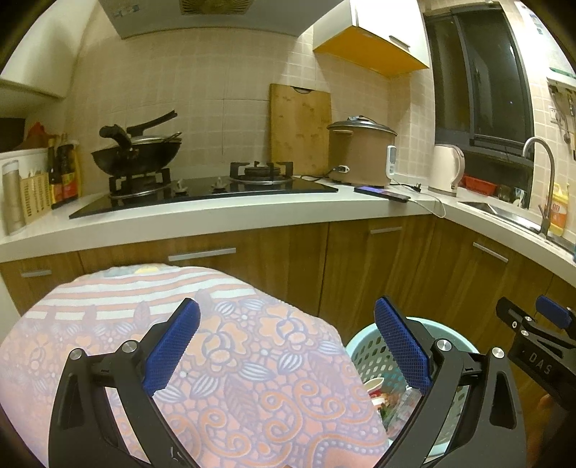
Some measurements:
[INFO] sensor-to-pink floral cloth near (230, 378) distance: 195 millimetres.
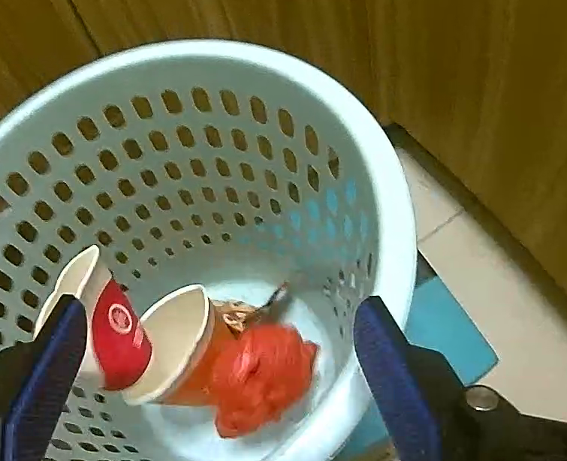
[INFO] sensor-to-light blue perforated basket near (16, 155) distance: 263 millimetres.
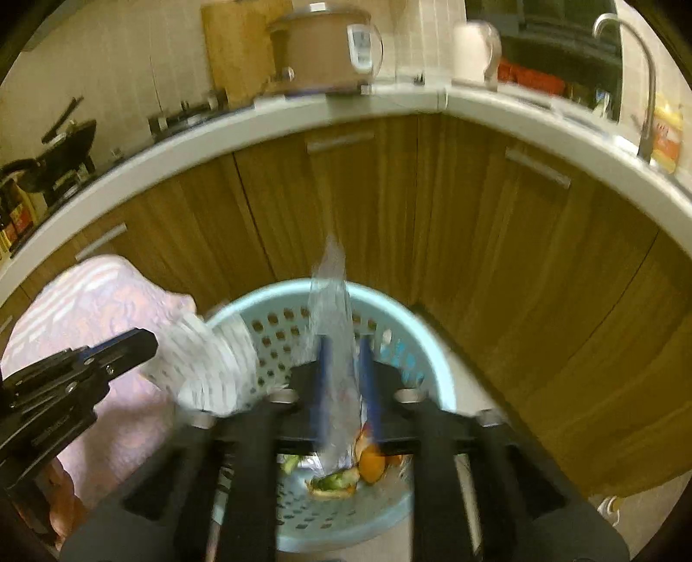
[INFO] sensor-to-spot at pixel (157, 116) distance: 467 millimetres.
